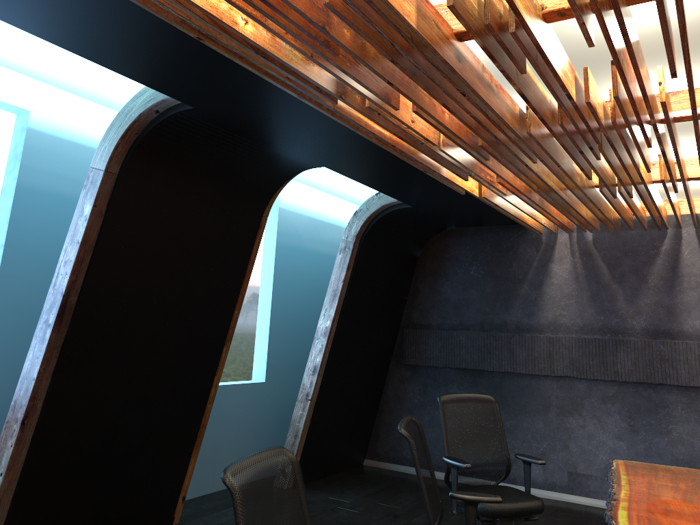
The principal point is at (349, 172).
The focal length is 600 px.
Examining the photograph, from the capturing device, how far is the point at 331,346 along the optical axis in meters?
6.72

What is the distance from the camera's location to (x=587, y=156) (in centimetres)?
415

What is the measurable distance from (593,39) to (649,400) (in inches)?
207

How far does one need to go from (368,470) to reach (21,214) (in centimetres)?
521

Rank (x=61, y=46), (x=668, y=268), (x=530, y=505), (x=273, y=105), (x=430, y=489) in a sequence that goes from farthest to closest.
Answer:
(x=668, y=268), (x=530, y=505), (x=273, y=105), (x=430, y=489), (x=61, y=46)

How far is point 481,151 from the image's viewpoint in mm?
4175

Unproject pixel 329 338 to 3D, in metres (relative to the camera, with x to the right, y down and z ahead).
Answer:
(-0.23, 1.84, 6.66)

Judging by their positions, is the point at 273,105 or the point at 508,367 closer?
the point at 273,105

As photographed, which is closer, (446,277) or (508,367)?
(508,367)

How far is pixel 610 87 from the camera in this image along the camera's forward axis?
4555mm

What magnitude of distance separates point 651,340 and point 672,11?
4257 mm

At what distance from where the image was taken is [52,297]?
401 cm

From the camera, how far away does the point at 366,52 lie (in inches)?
112

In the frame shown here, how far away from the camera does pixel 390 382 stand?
25.9 ft

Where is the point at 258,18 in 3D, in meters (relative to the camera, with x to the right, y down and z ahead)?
(-0.38, -0.64, 2.50)

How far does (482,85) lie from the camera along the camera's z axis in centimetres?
320

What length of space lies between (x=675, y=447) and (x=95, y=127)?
651 centimetres

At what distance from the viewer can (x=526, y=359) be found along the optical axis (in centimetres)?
705

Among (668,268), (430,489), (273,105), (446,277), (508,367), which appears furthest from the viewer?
(446,277)

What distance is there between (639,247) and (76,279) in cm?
577

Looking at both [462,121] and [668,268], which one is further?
[668,268]

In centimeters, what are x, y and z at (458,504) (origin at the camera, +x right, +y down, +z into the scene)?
(78, 238, 431)

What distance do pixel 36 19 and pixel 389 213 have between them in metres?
4.57
